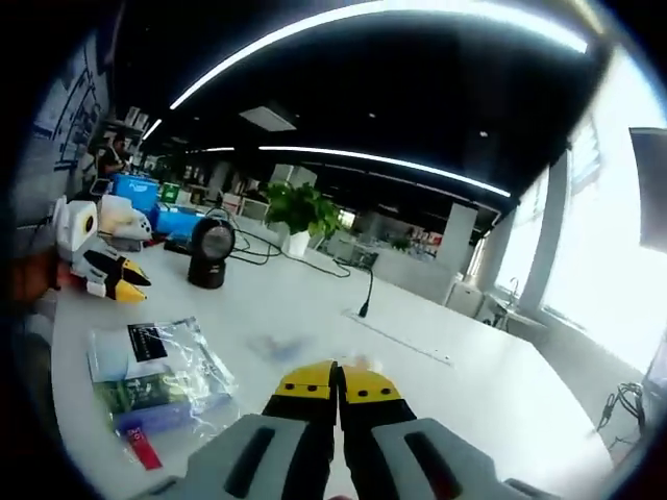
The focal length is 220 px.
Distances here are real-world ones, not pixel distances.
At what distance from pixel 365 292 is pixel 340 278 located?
12.2 cm

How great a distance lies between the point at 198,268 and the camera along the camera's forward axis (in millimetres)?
355

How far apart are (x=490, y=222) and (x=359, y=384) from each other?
579.0 cm

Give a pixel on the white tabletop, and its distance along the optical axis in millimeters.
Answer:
(459,365), 390 millimeters

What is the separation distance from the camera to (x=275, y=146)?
14.565 ft

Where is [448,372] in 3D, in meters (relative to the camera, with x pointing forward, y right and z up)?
(0.353, 0.200, -0.225)

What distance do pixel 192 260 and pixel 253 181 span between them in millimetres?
5303

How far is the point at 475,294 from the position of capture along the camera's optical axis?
2.482 m

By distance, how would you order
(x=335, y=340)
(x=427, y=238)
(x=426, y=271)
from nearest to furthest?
(x=335, y=340)
(x=426, y=271)
(x=427, y=238)

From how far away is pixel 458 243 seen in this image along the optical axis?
4.660 metres

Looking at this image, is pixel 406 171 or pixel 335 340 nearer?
pixel 335 340

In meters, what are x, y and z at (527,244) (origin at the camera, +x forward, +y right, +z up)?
(2.257, 2.483, 0.170)

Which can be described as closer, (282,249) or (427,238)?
(282,249)

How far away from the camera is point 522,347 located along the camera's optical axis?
610 mm

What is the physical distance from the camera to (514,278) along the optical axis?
235.2 centimetres

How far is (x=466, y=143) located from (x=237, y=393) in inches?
136.47

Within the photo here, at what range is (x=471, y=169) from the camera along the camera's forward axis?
3.104 m

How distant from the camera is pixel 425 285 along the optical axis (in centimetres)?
107.8
